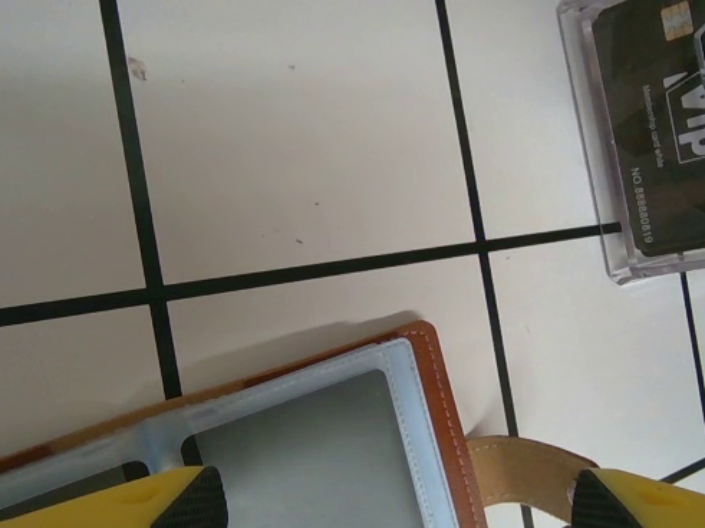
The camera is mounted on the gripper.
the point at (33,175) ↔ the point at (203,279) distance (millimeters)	44
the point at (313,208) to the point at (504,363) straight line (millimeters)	80
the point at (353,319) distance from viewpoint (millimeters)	161
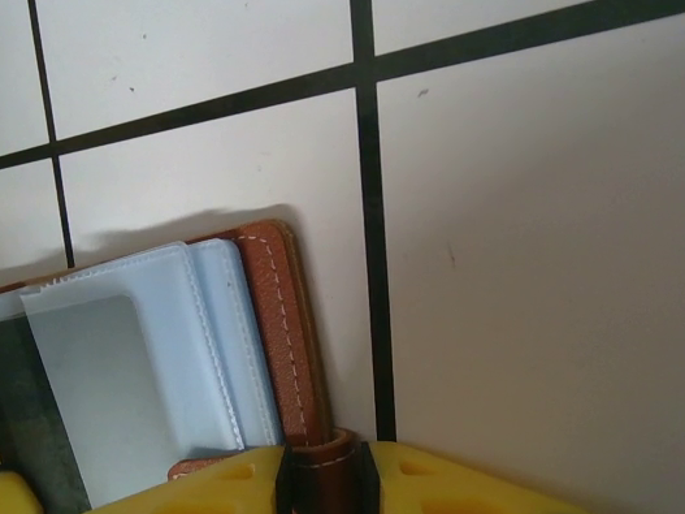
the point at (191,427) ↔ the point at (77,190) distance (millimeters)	73
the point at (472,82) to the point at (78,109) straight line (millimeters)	102
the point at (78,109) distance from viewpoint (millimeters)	129
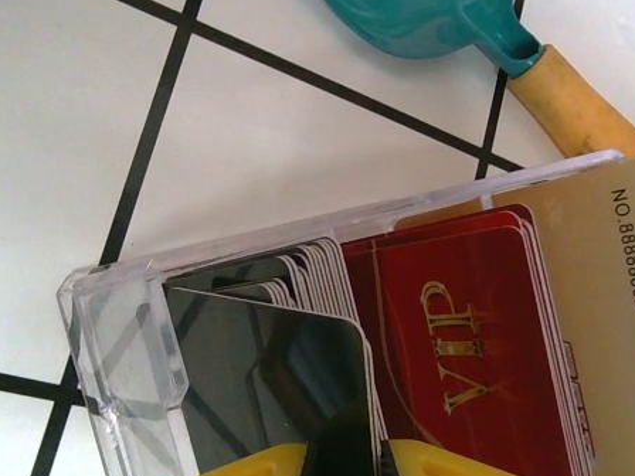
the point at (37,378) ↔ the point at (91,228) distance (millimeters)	38
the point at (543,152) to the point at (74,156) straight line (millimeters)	147
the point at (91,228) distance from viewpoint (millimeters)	139
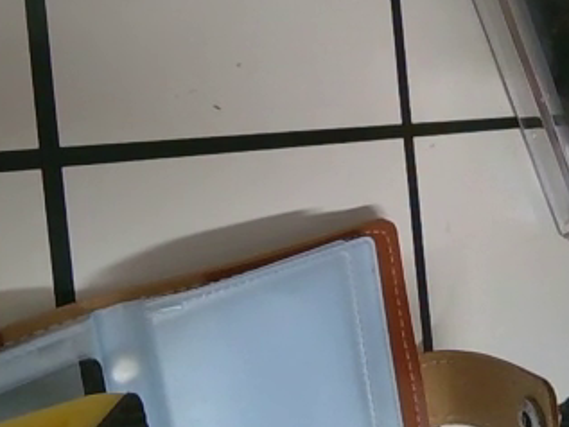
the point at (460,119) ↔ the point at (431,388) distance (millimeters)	80
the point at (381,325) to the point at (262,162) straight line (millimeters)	51
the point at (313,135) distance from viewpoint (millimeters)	180
